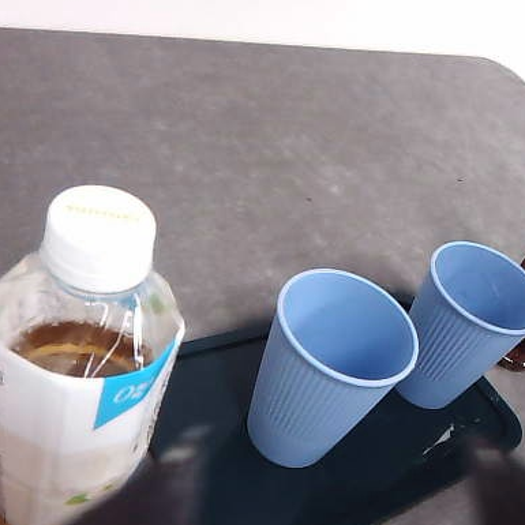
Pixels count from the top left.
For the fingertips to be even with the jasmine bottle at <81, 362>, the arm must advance 6.9 centimeters.
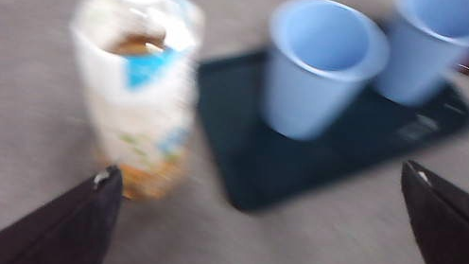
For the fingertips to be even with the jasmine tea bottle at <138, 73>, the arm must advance 9.6 centimeters.
